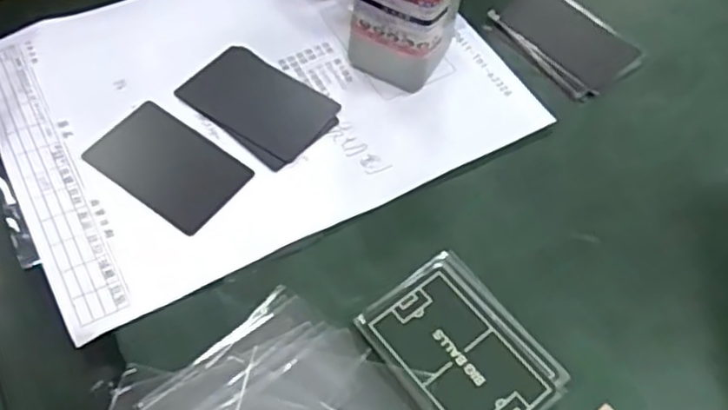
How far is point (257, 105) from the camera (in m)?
0.423
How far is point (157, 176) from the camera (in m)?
0.392
